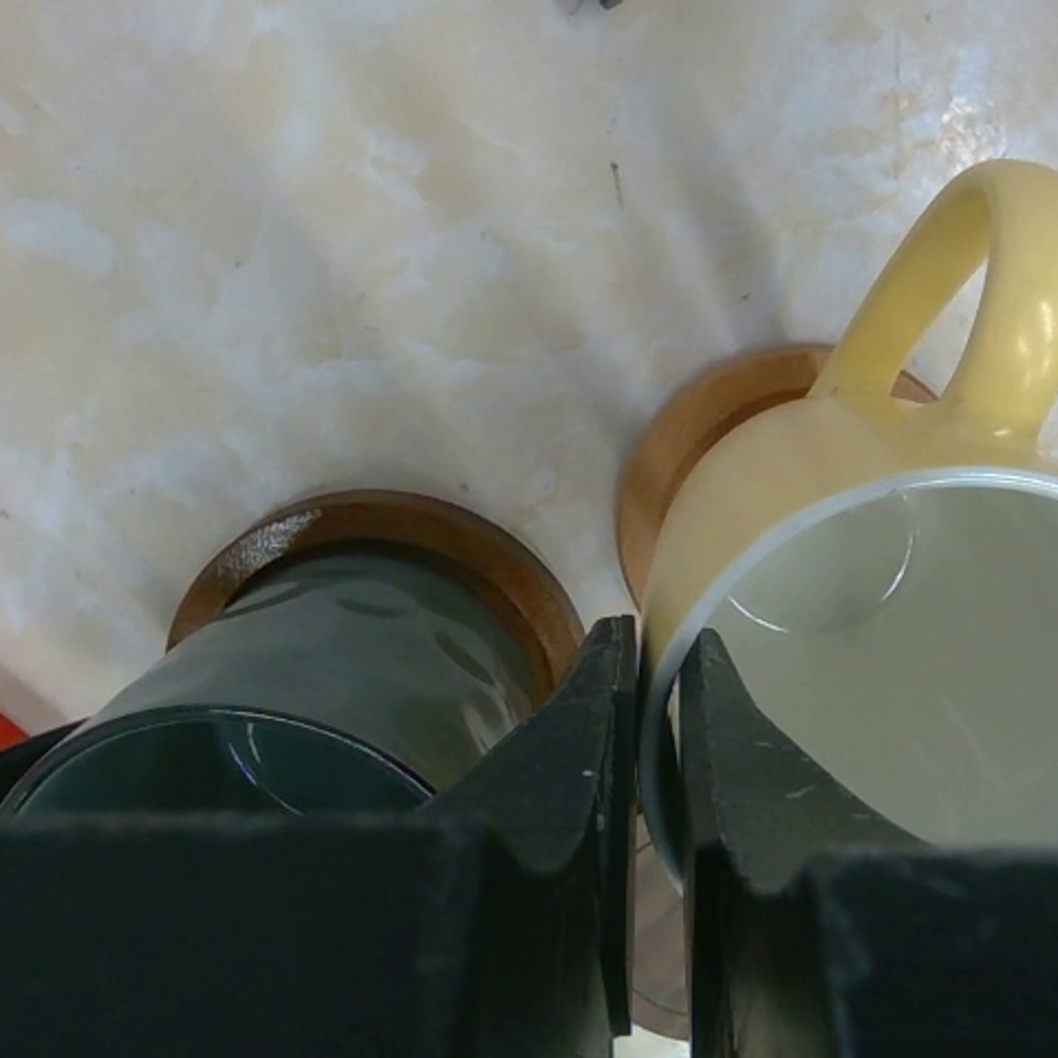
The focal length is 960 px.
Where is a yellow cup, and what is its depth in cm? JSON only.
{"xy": [968, 622], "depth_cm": 18.8}
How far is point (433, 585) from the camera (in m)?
0.223
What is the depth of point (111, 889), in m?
0.032
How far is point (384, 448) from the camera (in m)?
0.234
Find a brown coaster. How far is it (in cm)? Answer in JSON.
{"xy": [761, 380], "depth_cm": 22.4}
